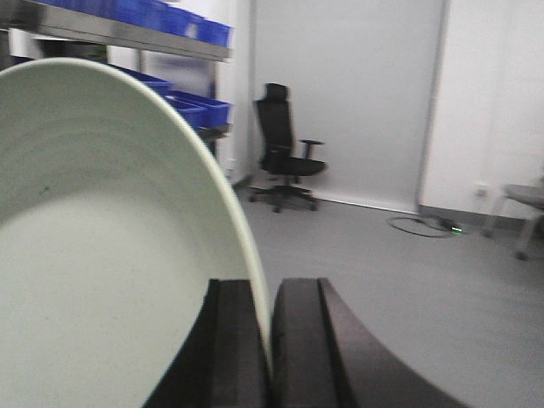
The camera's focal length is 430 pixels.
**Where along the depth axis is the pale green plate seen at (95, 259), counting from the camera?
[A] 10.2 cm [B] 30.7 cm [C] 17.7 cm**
[C]

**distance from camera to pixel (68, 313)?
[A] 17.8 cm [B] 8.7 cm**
[A]

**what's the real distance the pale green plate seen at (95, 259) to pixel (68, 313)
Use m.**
0.025 m

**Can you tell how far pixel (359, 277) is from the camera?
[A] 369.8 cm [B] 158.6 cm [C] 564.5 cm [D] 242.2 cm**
[D]

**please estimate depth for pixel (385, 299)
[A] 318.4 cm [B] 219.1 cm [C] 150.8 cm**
[B]

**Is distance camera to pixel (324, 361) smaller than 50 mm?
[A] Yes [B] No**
[B]

